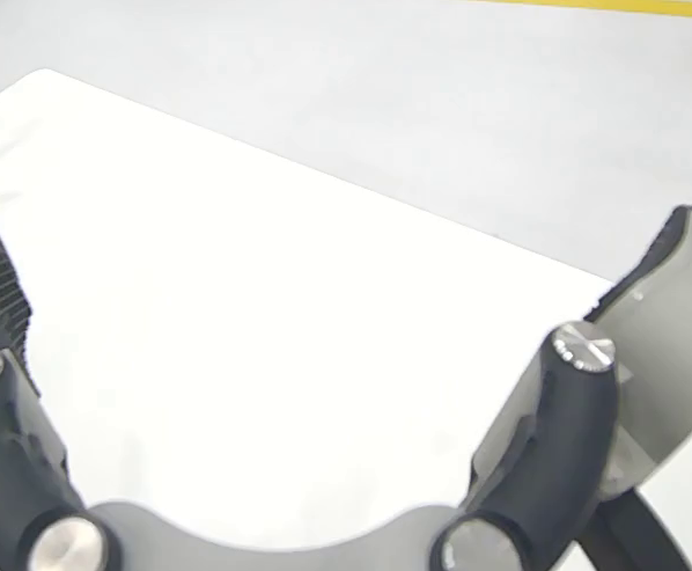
Q1. Estimate the camera's range to pixel [272, 250].
A: 23.6 cm
B: 75.4 cm
C: 42.2 cm
A1. C

Q2. Depth order question: does pixel [406, 531] come after pixel [352, 307] going away from the camera?
A: Yes
B: No
A2. B

Q3. Along the viewing direction, how far away is pixel [392, 243]?
A: 89.0 cm
B: 59.6 cm
C: 39.8 cm
D: 26.7 cm
A3. C

Q4. Guess how far pixel [12, 419] is from the lens.
A: 14.5 cm
B: 7.4 cm
A4. B

Q5. need distance pixel [392, 243] to pixel [406, 531]
A: 131.6 cm
B: 33.9 cm
C: 259.2 cm
D: 66.8 cm
A5. B

Q6. Using depth, how far is pixel [616, 139] from pixel [12, 419]?
A: 303.2 cm
B: 29.1 cm
C: 63.6 cm
D: 138.9 cm
A6. D

